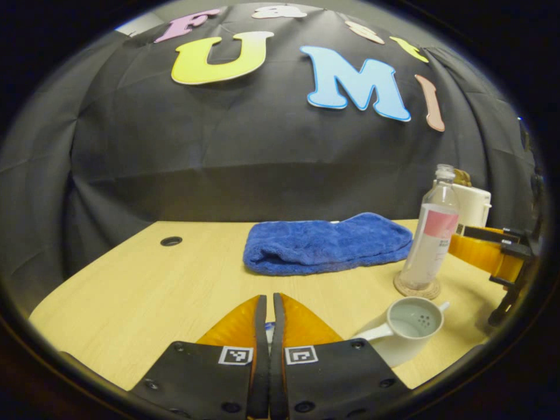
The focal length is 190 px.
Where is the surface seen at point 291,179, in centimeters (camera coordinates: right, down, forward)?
(3.3, -9.7, 52.3)

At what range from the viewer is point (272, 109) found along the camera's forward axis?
46.1 centimetres

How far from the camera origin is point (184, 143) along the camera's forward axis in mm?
460

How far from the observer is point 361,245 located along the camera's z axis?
0.347 m

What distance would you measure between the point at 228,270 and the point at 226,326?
0.759 feet

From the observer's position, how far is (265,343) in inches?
2.74

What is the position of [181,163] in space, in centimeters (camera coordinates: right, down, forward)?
(-28.5, -15.7, 47.7)

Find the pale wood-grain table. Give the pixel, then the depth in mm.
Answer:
[139, 291], 203 mm

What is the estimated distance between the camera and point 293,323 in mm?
93

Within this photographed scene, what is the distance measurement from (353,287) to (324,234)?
14.6cm

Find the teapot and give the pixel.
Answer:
[405, 332]

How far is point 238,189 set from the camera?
0.519 meters

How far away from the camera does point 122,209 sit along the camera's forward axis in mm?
479

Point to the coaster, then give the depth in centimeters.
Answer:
(417, 288), 20.8 centimeters

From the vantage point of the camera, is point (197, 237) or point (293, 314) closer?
point (293, 314)

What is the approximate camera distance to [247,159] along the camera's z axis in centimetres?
49.5

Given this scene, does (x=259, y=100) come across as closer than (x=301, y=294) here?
No

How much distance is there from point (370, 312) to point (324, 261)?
13.8 centimetres

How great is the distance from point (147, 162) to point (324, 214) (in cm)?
58.6

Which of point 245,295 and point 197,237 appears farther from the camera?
point 197,237
